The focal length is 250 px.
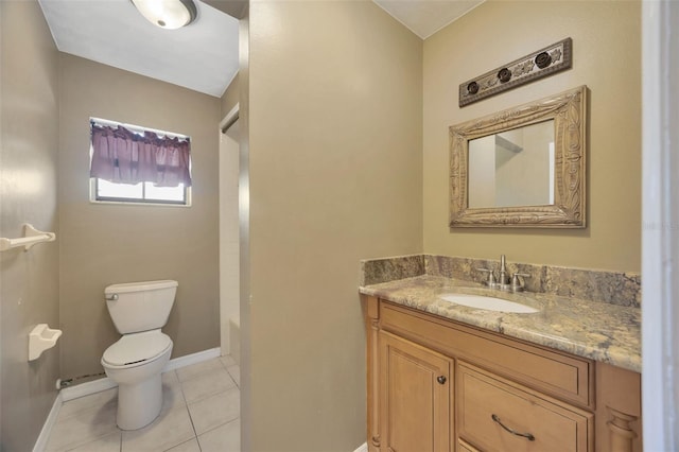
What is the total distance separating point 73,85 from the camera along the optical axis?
1.85 m

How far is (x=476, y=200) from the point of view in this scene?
55.6 inches

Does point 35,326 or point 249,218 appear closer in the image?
point 249,218

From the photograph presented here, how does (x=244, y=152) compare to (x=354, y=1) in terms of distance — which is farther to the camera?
(x=354, y=1)

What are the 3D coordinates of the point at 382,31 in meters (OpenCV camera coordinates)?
(0.24, -1.10, 1.43)

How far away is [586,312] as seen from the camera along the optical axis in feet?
2.98

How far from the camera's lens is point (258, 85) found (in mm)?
1008

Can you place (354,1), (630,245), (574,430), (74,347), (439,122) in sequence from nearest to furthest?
(574,430)
(630,245)
(354,1)
(439,122)
(74,347)

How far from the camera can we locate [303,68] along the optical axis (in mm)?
1133

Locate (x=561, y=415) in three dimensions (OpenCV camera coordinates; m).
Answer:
(0.62, 0.53, 0.71)

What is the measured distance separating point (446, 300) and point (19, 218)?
198cm

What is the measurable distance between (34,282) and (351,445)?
1.86m

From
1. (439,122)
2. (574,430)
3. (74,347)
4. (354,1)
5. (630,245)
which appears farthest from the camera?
(74,347)

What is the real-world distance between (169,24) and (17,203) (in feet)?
3.99

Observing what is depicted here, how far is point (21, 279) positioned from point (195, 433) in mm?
1230

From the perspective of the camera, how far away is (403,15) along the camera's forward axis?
148cm

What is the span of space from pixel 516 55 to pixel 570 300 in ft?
3.87

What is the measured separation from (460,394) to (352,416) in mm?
625

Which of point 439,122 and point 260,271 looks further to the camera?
point 439,122

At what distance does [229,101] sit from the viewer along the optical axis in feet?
7.41

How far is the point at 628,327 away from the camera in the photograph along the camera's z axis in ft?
2.52

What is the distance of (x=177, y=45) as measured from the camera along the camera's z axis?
1.75 meters

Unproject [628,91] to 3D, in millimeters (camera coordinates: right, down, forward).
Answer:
(1106, -514, 968)
